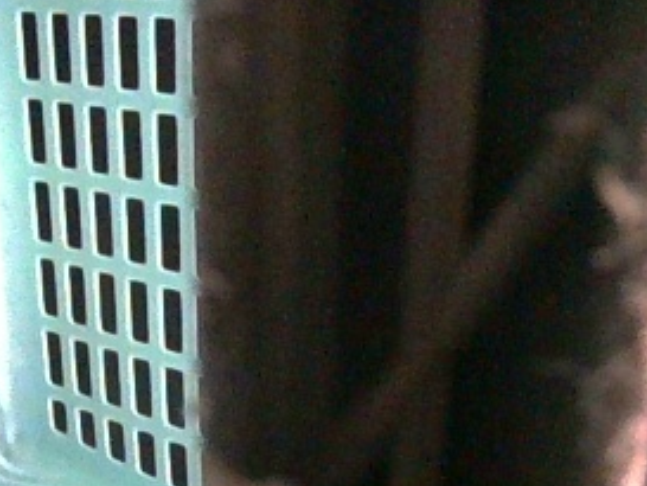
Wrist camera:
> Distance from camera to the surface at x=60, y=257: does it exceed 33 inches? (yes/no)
no
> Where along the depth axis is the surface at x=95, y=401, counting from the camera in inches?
The surface at x=95, y=401 sits 13.5 inches from the camera.
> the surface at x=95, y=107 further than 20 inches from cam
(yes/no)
no
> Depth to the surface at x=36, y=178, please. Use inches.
The distance from the camera to the surface at x=36, y=178 is 13.3 inches.
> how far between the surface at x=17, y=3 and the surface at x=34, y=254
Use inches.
Measured in 3D, the distance from the surface at x=17, y=3 to the surface at x=34, y=254 is 3.4 inches.
